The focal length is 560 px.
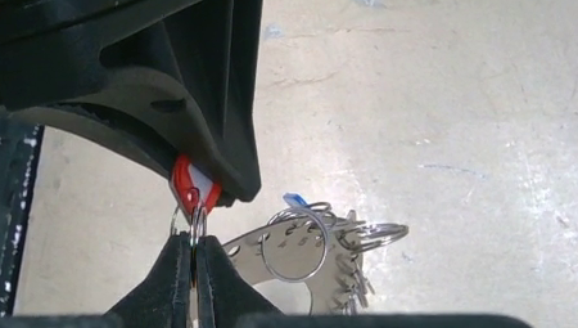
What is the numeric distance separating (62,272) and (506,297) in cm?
25.1

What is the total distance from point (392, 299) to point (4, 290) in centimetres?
23.5

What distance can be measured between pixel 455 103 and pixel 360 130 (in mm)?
58

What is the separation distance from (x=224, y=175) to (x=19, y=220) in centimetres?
25.0

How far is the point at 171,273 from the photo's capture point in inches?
4.20

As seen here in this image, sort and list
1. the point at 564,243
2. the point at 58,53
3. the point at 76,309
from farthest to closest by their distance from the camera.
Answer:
1. the point at 76,309
2. the point at 564,243
3. the point at 58,53

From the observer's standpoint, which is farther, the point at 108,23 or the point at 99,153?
the point at 99,153

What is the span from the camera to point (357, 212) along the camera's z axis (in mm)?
326

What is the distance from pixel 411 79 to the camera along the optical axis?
1.195 ft

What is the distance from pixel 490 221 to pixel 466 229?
0.012m

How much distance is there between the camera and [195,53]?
15.6 centimetres

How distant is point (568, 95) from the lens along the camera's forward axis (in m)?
0.340

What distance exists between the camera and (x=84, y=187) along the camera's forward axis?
0.368 meters

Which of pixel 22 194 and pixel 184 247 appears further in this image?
pixel 22 194

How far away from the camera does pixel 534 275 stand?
0.969 feet

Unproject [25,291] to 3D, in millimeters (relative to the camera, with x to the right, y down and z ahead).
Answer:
(-168, 81, 337)

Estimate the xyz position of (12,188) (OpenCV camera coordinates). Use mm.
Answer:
(-198, 18, 376)

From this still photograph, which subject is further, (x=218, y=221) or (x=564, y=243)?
(x=218, y=221)

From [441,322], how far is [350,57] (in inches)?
14.00

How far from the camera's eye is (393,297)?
0.300m

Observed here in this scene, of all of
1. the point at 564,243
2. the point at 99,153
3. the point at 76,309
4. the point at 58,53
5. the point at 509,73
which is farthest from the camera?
the point at 99,153

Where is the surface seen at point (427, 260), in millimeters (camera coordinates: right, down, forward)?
(70, 49, 307)

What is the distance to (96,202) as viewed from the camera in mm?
360
